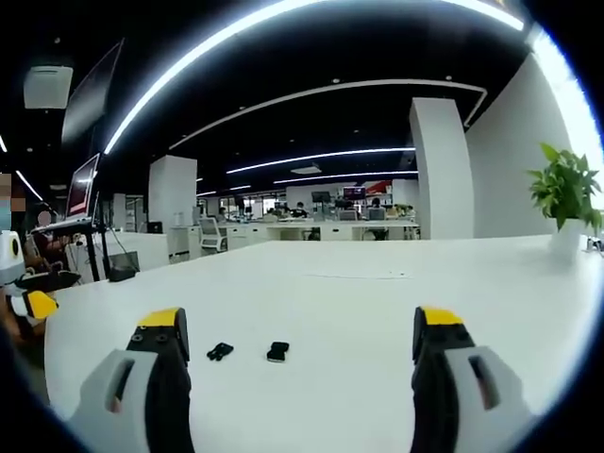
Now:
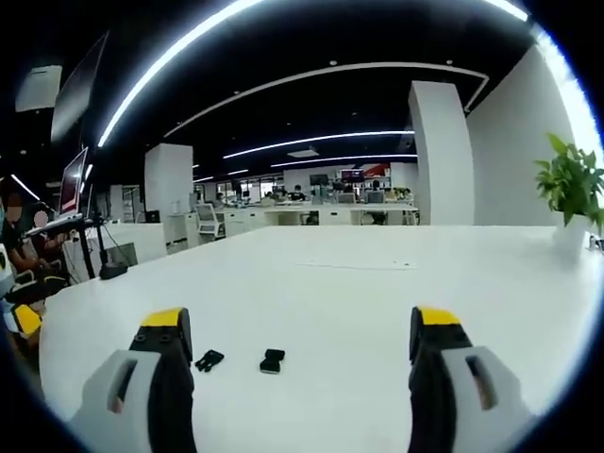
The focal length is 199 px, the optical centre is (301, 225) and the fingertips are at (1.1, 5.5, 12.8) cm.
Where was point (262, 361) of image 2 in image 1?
[269, 352]
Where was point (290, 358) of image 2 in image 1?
[294, 352]
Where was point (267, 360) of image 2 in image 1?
[273, 352]
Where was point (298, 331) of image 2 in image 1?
[301, 332]
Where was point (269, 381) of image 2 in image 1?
[274, 372]
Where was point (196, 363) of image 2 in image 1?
[208, 354]
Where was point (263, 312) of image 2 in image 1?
[269, 314]
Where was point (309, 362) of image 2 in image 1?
[310, 355]
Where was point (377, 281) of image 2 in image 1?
[375, 288]
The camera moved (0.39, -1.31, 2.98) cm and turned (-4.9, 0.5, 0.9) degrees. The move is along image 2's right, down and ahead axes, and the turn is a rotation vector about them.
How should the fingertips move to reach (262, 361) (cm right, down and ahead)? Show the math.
Same point in image 1: (269, 352)
Lens distortion: too large to triangulate
Estimated depth ~ 15.9 cm
Right of the camera ~ -3.8 cm
Down from the camera ~ 13.4 cm
From the fingertips = (right, down, depth) - fingertips = (-3.8, 13.4, 15.9) - (1.1, 5.5, 12.8) = (-4.9, 7.9, 3.1) cm
Between the fingers? no
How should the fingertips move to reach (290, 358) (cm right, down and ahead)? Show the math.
Same point in image 1: (294, 352)
Lens distortion: too large to triangulate
Estimated depth ~ 17.1 cm
Right of the camera ~ -1.1 cm
Down from the camera ~ 13.7 cm
From the fingertips = (right, down, depth) - fingertips = (-1.1, 13.7, 17.1) - (1.1, 5.5, 12.8) = (-2.2, 8.2, 4.3) cm
Between the fingers? no
